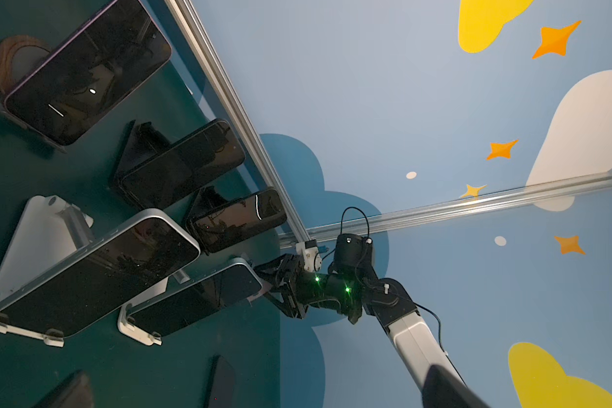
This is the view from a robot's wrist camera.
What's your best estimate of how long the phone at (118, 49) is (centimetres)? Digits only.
14
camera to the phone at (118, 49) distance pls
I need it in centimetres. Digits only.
29
